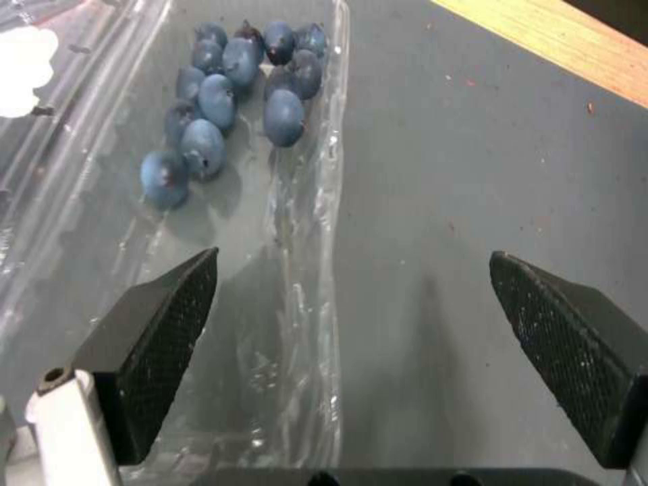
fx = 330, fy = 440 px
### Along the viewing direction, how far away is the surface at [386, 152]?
about 189 mm

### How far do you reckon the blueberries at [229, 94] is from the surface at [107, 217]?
about 72 mm

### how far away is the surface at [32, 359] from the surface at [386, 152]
about 174 mm

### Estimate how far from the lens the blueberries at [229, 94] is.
about 167 mm

